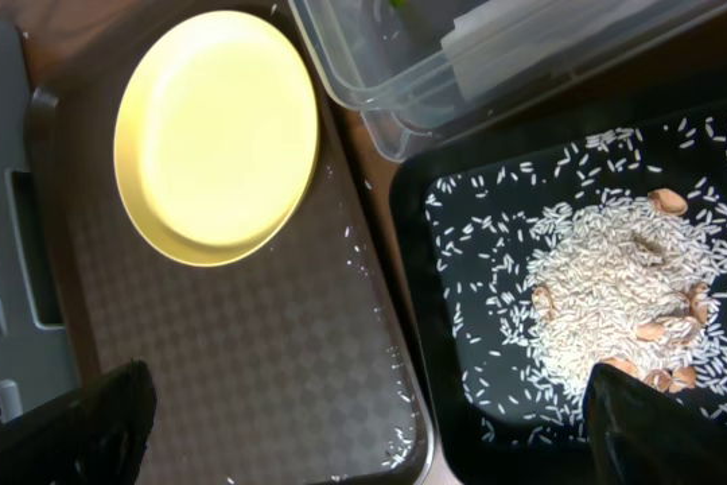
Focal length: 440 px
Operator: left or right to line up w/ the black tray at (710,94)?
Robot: Right
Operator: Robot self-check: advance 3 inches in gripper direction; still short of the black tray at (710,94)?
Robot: Yes
